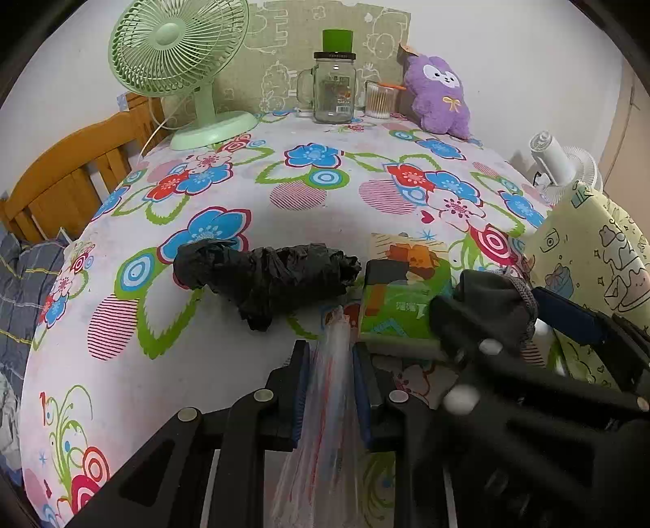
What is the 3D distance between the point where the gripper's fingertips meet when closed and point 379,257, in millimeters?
60

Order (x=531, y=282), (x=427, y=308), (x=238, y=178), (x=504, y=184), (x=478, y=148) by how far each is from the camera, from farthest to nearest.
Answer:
(x=478, y=148) > (x=504, y=184) > (x=238, y=178) > (x=531, y=282) > (x=427, y=308)

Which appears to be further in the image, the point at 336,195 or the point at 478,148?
the point at 478,148

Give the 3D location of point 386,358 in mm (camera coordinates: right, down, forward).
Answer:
(32, 41, 131)

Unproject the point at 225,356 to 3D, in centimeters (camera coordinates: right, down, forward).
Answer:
(-5.8, 4.1, 12.8)

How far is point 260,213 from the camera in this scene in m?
0.207

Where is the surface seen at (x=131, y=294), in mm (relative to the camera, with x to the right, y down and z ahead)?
(-153, 8, 150)

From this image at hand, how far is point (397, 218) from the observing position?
8.12 inches

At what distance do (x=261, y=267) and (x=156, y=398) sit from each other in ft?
0.330

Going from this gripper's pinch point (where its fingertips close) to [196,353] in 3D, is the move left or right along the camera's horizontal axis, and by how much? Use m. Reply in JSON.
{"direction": "left", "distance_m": 0.077}

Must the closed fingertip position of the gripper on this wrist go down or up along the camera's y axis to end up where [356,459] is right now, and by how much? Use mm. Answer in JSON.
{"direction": "down", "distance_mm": 49}

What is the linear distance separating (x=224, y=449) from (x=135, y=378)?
0.362 ft

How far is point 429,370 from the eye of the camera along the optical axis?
12.6cm

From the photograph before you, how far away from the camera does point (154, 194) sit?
23.8 centimetres

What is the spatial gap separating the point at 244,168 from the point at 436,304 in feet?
0.861

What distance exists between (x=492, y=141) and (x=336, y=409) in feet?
2.719

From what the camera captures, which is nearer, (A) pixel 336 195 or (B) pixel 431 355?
(B) pixel 431 355

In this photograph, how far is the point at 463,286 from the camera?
0.412ft

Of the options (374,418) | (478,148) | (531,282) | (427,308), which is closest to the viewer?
(374,418)

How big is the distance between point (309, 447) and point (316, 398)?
2.0 cm

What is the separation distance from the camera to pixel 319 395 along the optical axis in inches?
3.60

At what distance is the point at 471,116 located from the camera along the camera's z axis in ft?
1.591

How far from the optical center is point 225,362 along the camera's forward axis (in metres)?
0.126

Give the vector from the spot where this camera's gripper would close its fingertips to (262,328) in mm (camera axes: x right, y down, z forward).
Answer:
(-37, -9, 6)

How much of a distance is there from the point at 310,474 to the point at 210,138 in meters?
0.441

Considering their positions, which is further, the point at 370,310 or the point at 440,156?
the point at 440,156

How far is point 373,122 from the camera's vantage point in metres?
0.402
